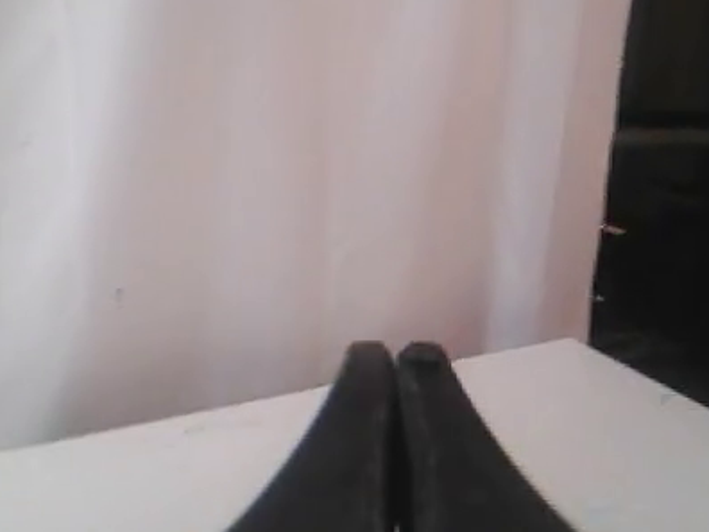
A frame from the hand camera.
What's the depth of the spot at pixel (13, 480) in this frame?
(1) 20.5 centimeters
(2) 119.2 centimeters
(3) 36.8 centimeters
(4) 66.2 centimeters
(4)

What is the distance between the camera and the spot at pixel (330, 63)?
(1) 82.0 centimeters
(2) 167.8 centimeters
(1)

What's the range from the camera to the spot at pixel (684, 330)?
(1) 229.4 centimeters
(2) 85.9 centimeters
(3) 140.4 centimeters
(1)

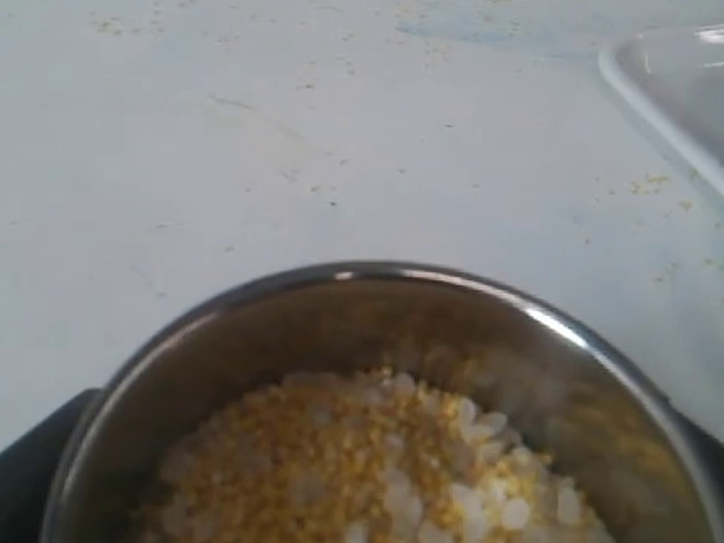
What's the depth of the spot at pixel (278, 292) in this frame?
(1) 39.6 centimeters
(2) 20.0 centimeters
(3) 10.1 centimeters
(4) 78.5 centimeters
(3)

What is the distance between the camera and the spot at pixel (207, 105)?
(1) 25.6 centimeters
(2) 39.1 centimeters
(1)

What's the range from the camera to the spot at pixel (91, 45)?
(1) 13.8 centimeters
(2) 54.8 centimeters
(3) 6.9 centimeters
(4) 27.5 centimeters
(4)

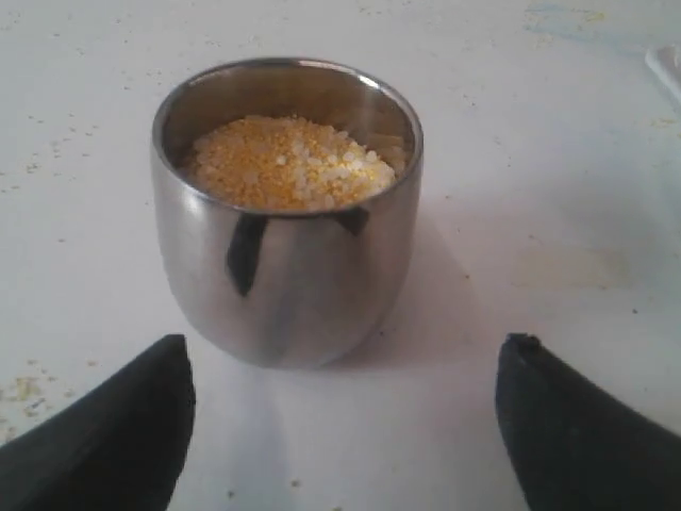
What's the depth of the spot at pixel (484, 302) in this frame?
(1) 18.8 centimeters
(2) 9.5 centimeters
(1)

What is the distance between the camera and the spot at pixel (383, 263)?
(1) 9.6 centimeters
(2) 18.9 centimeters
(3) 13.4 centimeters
(3)

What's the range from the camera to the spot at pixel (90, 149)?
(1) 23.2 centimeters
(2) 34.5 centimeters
(1)

